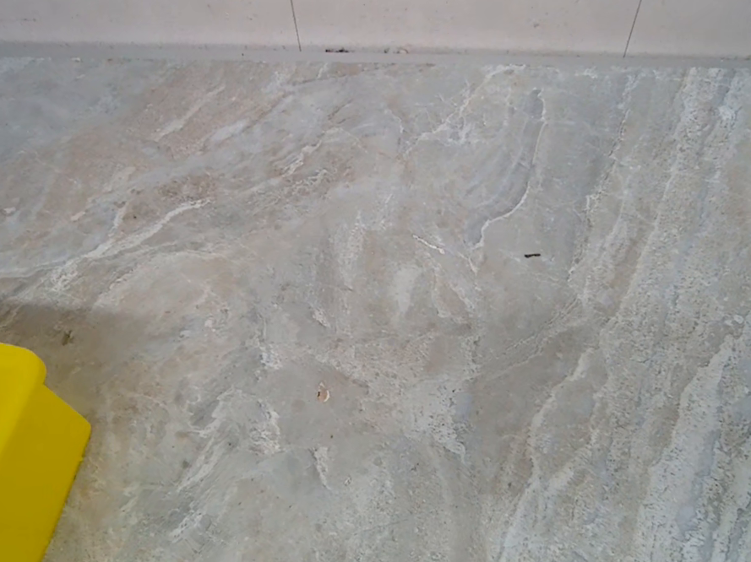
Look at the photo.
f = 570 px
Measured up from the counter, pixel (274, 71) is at 0.0cm.
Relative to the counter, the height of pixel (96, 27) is 2.1cm.
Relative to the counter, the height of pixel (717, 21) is 2.1cm.
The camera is 32.8cm above the counter.
